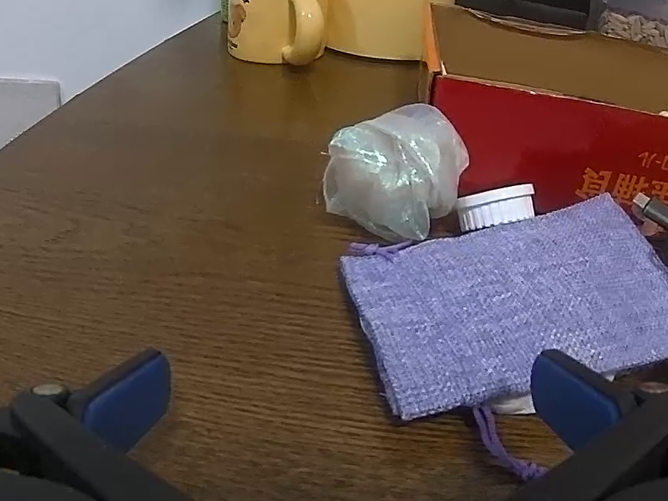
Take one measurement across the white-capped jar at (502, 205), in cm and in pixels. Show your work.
Actual size ≈ 3.8 cm
Opposite edges: (457, 216), (533, 199)
Size in the image = √((533 - 457)² + (216 - 199)²) = 78 px
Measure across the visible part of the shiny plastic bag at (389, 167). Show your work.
Actual size ≈ 6.2 cm
Opposite edges: (328, 148), (457, 188)
Size in the image = √((457 - 328)² + (188 - 148)²) = 135 px
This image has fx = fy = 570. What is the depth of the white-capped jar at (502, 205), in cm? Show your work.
Distance from the camera = focal length × actual size / size in the image = 570 × 3.8 / 78 = 27.8 cm
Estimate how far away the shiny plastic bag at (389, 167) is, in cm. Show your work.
Distance from the camera = focal length × actual size / size in the image = 570 × 6.2 / 135 = 26.2 cm
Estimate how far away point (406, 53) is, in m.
0.536
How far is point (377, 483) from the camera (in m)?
0.161
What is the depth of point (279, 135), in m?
0.374
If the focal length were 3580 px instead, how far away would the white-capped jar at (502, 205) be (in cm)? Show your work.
Distance from the camera = focal length × actual size / size in the image = 3580 × 3.8 / 78 = 174.4 cm
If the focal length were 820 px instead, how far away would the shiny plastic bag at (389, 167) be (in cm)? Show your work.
Distance from the camera = focal length × actual size / size in the image = 820 × 6.2 / 135 = 37.7 cm
